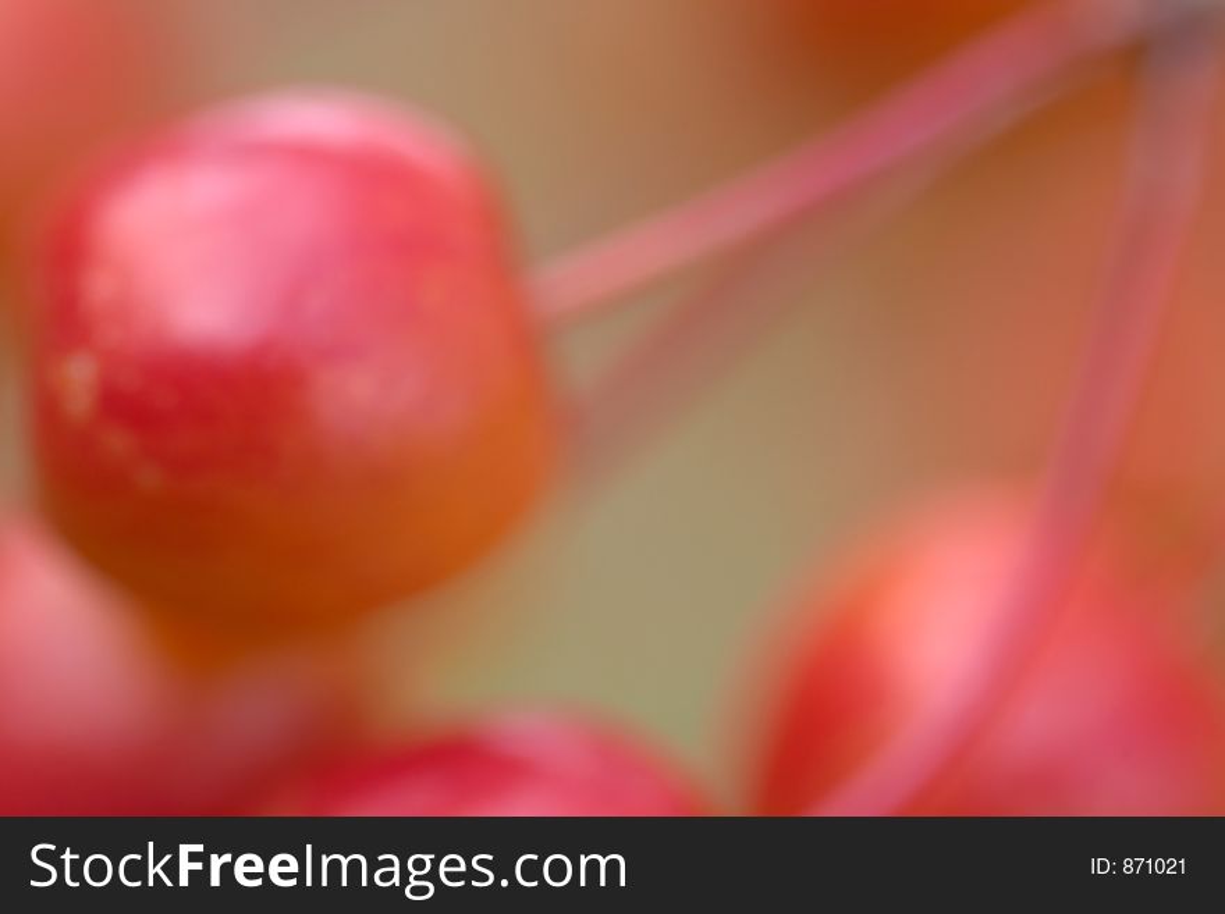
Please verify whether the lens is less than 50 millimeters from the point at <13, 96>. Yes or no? no
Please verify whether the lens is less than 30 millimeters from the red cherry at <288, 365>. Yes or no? no
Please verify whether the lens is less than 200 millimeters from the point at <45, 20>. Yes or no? yes
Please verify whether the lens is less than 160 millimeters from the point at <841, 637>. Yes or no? yes
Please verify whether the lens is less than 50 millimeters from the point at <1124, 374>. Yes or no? no
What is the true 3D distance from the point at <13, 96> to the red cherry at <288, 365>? approx. 0.022 meters
